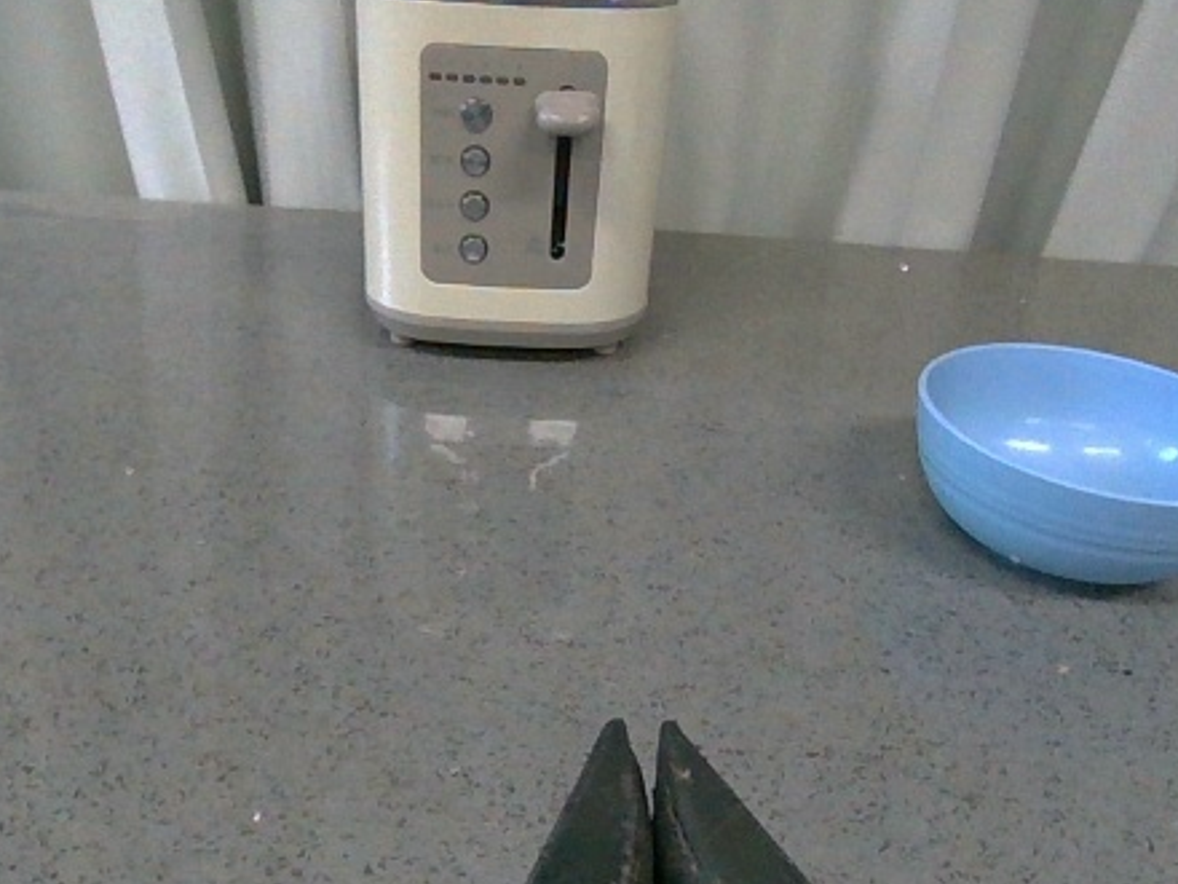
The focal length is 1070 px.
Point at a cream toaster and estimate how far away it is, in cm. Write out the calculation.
Pixel: (512, 62)
Edge pixels: (361, 137), (658, 149)
Span in the image = sqrt((658 - 361)^2 + (149 - 137)^2) = 297 px
Actual span ≈ 14.2 cm
Distance = focal length * actual span / span in the image = 1070 * 14.2 / 297 = 51.2 cm
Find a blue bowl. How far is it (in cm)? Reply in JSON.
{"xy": [1101, 467], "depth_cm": 45.3}
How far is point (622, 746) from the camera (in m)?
0.093
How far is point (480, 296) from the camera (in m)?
0.540
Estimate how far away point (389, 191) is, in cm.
51.8
